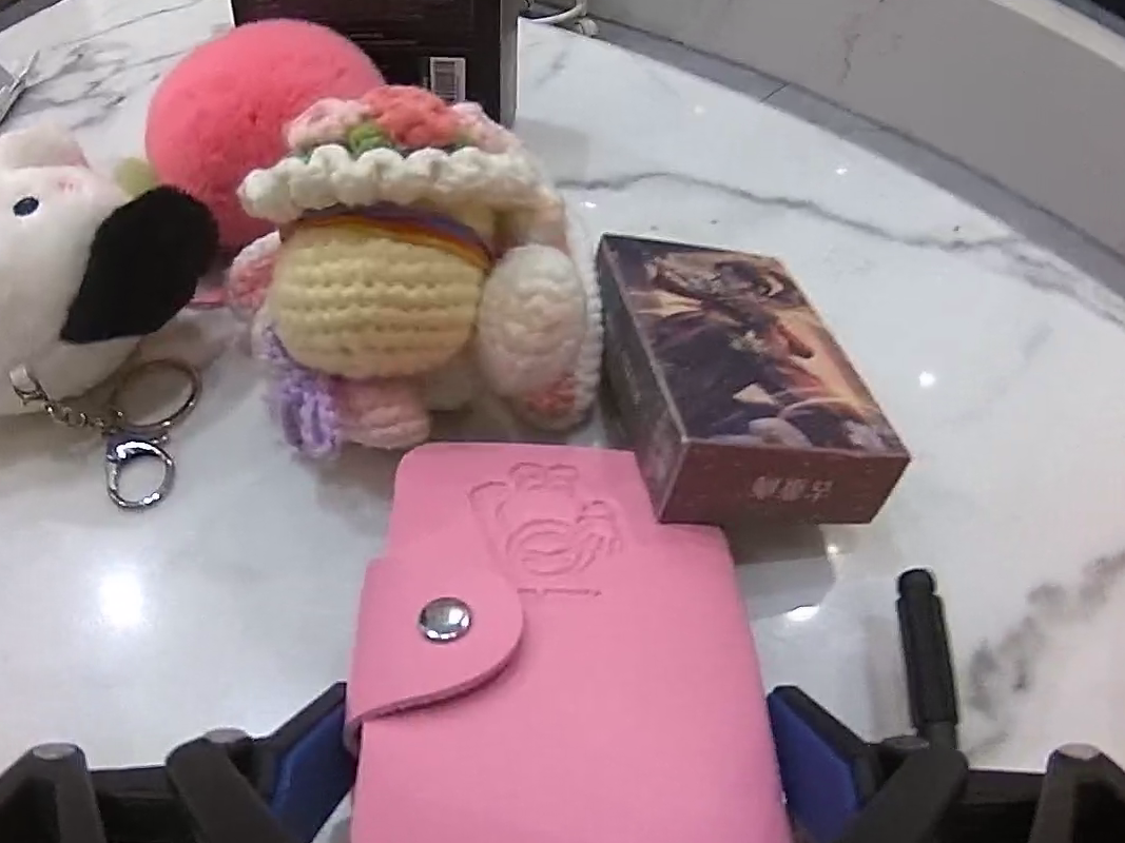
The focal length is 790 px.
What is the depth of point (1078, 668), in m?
0.176
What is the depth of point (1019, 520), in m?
0.202
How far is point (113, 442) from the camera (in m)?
0.196
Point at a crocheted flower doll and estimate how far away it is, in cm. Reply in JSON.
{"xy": [415, 273], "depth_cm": 15.1}
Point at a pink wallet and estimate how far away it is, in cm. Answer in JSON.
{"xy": [557, 697], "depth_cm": 12.1}
